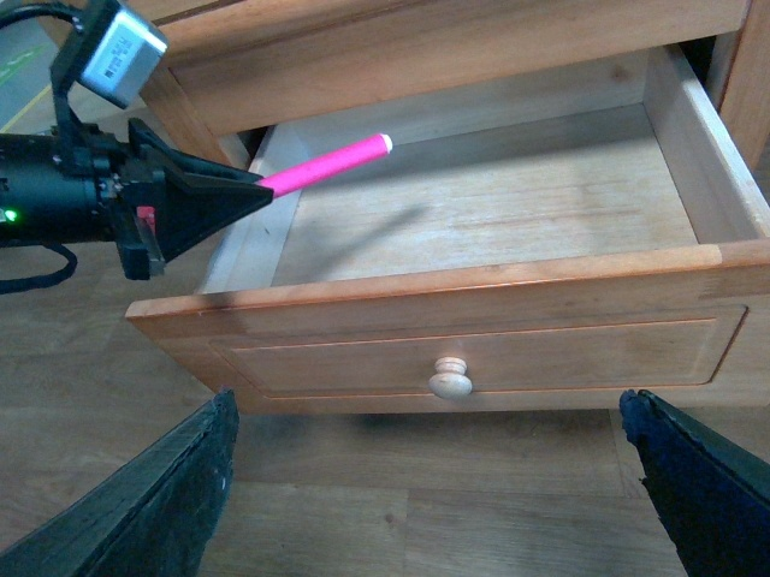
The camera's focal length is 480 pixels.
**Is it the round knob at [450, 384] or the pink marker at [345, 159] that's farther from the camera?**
the pink marker

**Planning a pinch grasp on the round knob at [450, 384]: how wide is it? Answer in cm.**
about 2.0 cm

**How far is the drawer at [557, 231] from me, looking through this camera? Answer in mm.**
about 363 mm

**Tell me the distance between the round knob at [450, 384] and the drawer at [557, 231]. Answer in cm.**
about 16.7 cm

